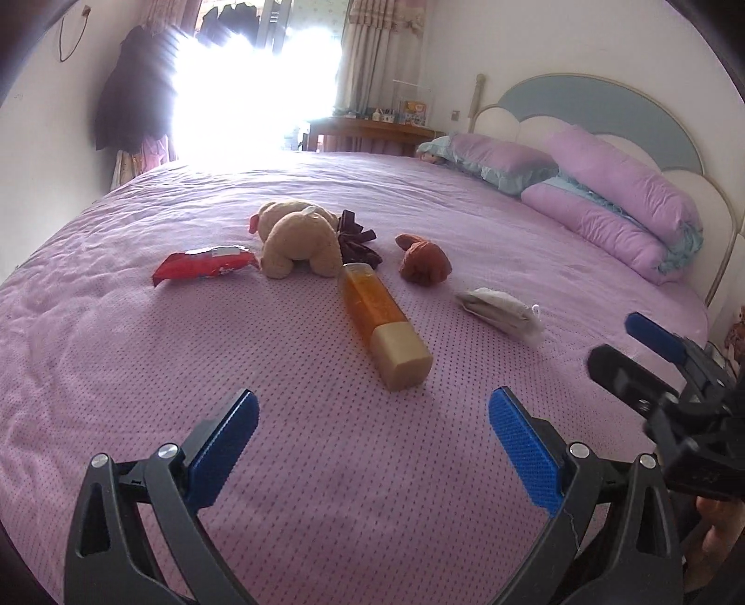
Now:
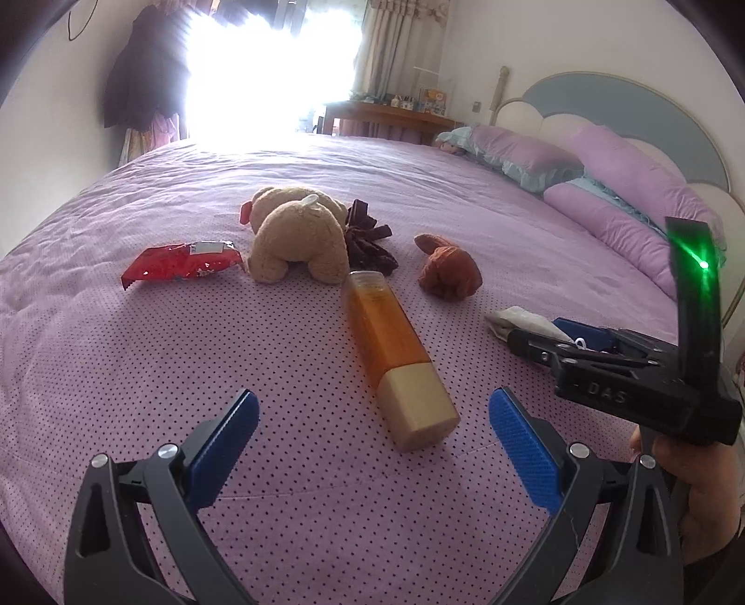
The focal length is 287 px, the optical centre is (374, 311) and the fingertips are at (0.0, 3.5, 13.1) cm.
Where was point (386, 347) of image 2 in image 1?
[374, 312]
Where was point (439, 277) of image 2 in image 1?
[415, 266]
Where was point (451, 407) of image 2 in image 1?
[426, 351]
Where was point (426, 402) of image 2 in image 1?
[406, 346]
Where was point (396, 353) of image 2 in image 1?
[382, 316]
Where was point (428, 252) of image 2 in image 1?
[406, 249]
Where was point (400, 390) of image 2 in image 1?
[385, 339]
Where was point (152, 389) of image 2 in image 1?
[188, 358]
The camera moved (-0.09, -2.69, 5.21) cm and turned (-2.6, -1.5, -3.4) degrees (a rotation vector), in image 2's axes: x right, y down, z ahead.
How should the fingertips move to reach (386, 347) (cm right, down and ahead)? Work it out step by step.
In image 1: (374, 312)
Lens distortion: small
Corrected for the turn = (374, 312) rotated by (2.6, 1.5, 3.4) degrees = (382, 299)
Disparity in y = 299 - 347 = -48 px
Pixels from centre = 299 - 311 = -12 px
Depth = (focal length · move down - pixels from centre · move ahead) / disparity = (287 · (-2.69) - (-12) · 5.21) / (-48) = (-772.03 - (-62.52)) / (-48) = -709.51 / (-48) = 14.8 cm
Right of the camera = (x - centre x) · depth / focal length = (386 - 374) · 14.8 / 287 = 0.6 cm
Down from the camera = (y - centre y) · depth / focal length = (347 - 311) · 14.8 / 287 = 1.9 cm
Offset = (right, down, depth) - fingertips = (0.6, 1.9, 14.8) - (0.0, 3.5, 13.1) = (0.6, -1.6, 1.7) cm
Is that point where the fingertips would close? no
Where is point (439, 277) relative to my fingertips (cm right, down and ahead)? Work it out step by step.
In image 1: (415, 266)
Lens distortion: small
Corrected for the turn = (415, 266) rotated by (2.6, 1.5, 3.4) degrees = (426, 255)
Disparity in y = 255 - 277 = -22 px
Pixels from centre = 255 - 311 = -56 px
Depth = (focal length · move down - pixels from centre · move ahead) / disparity = (287 · (-2.69) - (-56) · 5.21) / (-22) = (-772.03 - (-291.76)) / (-22) = -480.27 / (-22) = 21.8 cm
Right of the camera ≈ 5.1 cm
Down from the camera ≈ -2.6 cm
Offset = (right, down, depth) - fingertips = (5.1, -2.6, 21.8) - (0.0, 3.5, 13.1) = (5.1, -6.1, 8.7) cm
Is that point where the fingertips would close? no
